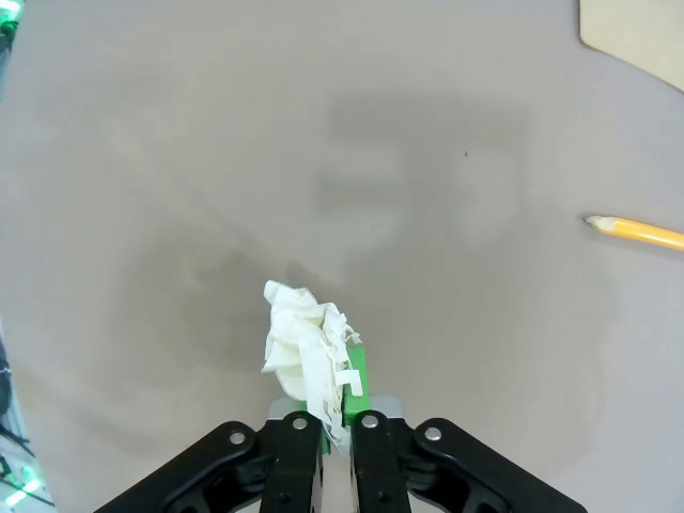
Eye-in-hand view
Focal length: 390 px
distance between the crumpled white paper ball seen at (301, 348) and the spot at (658, 176): 0.17 meters
the crumpled white paper ball seen at (301, 348) observed depth: 0.12 meters
true distance the spot at (442, 310) to the spot at (17, 283): 0.25 meters
the spot at (658, 176) depth (from camera): 0.13 meters
the spot at (669, 203) distance to camera: 0.13 meters
the spot at (104, 53) camera depth: 0.15 meters
the spot at (597, 80) camera distance: 0.13 meters
distance the spot at (210, 26) to the spot at (597, 80): 0.17 meters
